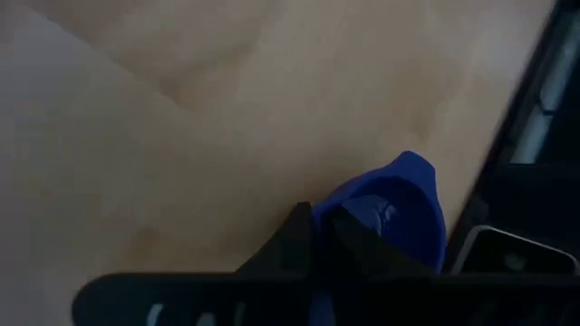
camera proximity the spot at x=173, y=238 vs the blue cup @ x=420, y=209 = spot at x=173, y=238
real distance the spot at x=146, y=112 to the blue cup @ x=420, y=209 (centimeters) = 10
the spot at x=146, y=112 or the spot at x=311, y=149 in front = spot at x=146, y=112
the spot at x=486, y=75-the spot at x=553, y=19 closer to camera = spot at x=486, y=75
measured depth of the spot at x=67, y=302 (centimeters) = 8
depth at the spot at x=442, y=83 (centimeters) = 14
